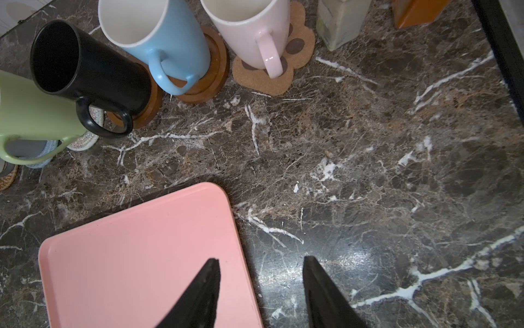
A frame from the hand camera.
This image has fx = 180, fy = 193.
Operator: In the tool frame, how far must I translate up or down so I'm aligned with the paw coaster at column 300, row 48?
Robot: 4.1 inches up
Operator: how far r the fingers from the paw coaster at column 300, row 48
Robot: 10.0 inches
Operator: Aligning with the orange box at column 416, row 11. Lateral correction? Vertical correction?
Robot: 6.7 inches right and 5.3 inches up
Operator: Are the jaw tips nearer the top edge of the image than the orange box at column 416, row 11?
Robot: no
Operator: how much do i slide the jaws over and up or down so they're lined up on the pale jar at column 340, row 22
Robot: 3.3 inches right and 4.9 inches up
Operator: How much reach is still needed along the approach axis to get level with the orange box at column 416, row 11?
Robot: 7.2 inches
